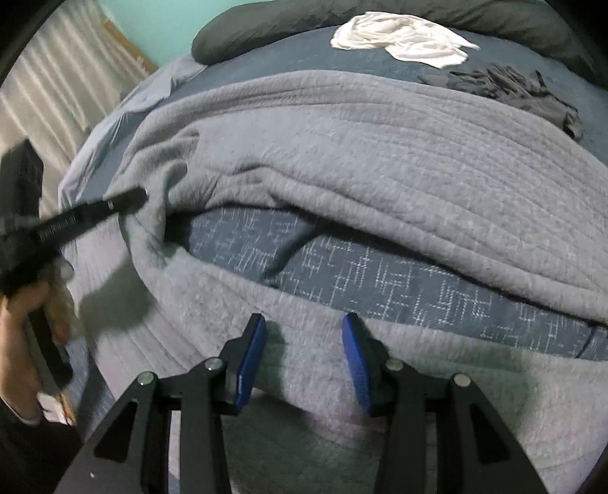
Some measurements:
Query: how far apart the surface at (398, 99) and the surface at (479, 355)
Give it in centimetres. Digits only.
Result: 18.5
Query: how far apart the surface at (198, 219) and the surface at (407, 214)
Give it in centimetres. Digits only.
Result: 17.8
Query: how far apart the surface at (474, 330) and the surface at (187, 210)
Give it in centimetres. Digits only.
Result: 24.5
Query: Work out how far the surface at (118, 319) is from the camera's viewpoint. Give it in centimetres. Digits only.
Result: 16.1
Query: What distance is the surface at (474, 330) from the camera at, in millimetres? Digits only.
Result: 92
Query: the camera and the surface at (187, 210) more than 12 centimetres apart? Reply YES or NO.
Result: YES.
